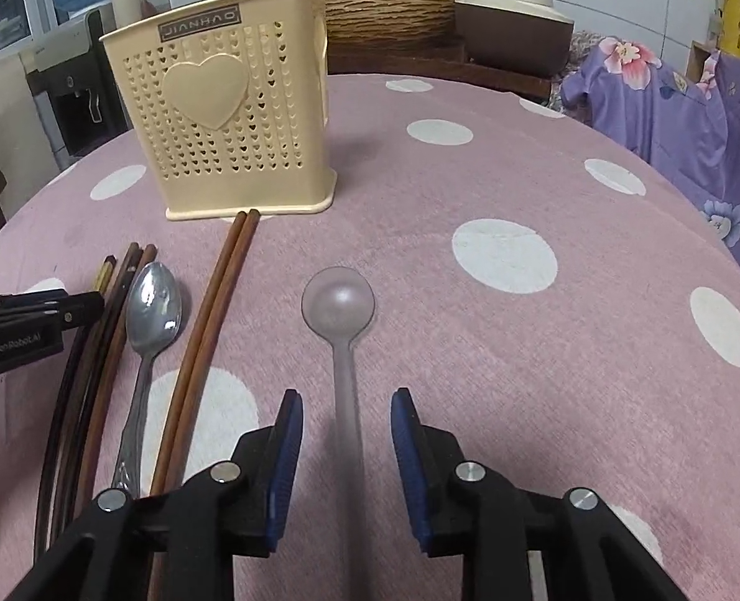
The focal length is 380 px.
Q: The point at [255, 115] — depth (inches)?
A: About 8.2 in.
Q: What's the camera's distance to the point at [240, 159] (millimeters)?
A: About 232 mm.
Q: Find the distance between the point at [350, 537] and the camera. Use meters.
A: About 0.123 m.
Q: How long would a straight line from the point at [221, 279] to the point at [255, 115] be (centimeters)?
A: About 10.3 cm.
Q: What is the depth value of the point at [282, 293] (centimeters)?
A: About 20.9 cm.
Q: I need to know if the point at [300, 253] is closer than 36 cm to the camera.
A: Yes.
